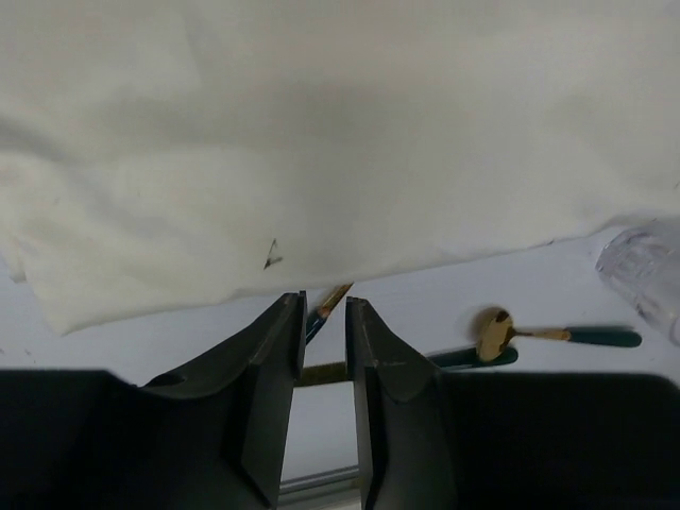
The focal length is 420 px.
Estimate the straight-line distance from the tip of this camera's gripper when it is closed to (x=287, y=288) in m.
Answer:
0.093

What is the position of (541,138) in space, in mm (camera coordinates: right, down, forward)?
(118, -71, 243)

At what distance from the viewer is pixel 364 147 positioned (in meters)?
0.213

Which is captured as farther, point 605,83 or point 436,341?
point 436,341

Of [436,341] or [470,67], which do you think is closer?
[470,67]

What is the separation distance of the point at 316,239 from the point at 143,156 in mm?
94

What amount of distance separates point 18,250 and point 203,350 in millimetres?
110

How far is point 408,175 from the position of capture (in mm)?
227

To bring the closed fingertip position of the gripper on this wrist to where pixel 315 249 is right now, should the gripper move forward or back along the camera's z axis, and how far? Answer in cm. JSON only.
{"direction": "forward", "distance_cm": 8.5}

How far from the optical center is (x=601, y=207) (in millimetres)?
285

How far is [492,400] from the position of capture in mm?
33

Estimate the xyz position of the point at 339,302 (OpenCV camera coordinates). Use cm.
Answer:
(0.0, 2.8, 26.7)

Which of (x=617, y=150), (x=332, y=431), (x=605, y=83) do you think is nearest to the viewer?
(x=605, y=83)

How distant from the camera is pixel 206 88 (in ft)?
0.598

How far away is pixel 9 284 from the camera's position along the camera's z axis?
0.671ft

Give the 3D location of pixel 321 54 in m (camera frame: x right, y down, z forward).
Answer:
(-0.008, -0.092, 0.188)

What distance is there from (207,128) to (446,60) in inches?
4.74

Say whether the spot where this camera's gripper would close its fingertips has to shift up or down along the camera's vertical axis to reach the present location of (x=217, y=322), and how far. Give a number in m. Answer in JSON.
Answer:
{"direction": "down", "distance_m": 0.021}

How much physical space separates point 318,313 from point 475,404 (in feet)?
0.765

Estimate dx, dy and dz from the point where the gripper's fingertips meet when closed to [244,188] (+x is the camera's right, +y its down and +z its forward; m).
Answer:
(-0.041, -0.051, 0.057)

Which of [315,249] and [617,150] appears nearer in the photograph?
[315,249]

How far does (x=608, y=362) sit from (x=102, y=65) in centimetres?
45.4

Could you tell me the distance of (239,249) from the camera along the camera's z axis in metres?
0.221

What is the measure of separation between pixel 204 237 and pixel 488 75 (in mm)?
168

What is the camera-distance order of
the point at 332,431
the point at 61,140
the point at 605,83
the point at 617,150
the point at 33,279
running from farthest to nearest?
the point at 332,431 > the point at 617,150 > the point at 605,83 > the point at 33,279 > the point at 61,140

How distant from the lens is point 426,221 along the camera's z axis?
9.52 inches

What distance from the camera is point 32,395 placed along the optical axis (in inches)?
1.32
